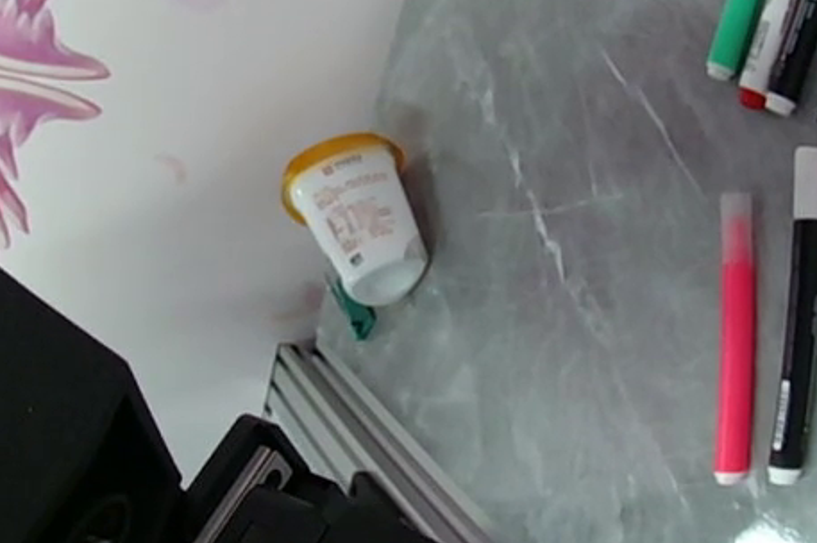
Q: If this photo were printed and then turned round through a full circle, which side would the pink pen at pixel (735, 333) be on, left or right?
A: Right.
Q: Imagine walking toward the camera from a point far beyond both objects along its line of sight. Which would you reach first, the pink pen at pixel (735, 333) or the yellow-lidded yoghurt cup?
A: The yellow-lidded yoghurt cup.
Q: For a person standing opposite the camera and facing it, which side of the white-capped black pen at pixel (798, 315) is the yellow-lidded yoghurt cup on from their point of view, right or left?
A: Right.
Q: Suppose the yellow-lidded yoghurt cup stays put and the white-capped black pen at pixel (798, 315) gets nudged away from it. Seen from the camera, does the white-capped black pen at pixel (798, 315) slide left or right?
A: Right.
